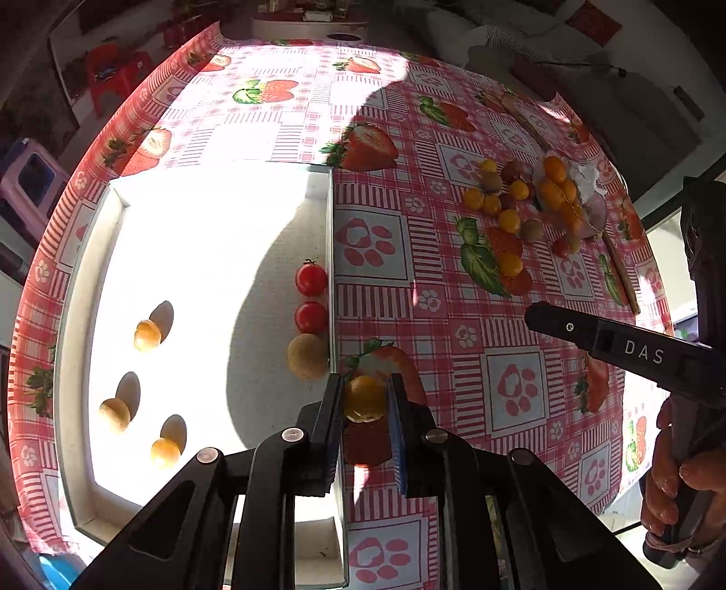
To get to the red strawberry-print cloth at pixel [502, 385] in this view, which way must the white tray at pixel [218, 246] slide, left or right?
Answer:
right
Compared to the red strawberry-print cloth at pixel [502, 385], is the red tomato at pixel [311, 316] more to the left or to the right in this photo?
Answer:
left
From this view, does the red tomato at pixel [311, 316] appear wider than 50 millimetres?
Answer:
No
